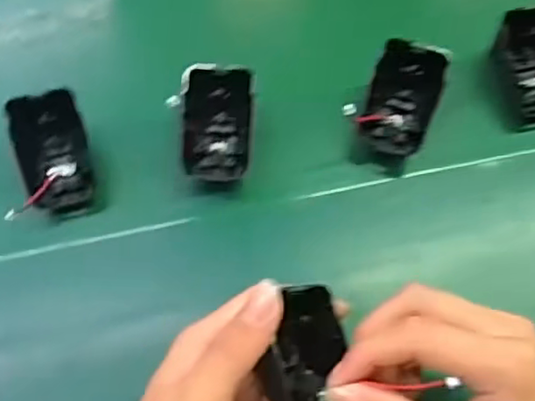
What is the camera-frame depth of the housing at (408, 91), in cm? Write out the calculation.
Edge pixels: (422, 45), (380, 156)
True span across the line of sight ~ 7.5 cm
Span in the image = sqrt((422 - 380)**2 + (156 - 45)**2) = 119 px
Focal length ~ 640 px
Depth = focal length * true span / span in the image = 640 * 7.5 / 119 = 40.3 cm
